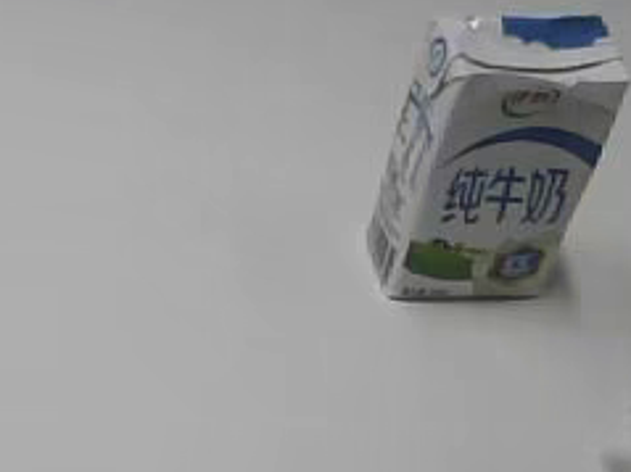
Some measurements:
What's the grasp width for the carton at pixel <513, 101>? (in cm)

7.4 centimetres

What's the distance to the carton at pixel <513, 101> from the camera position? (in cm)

45.5 centimetres

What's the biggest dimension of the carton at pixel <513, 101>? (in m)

0.113 metres

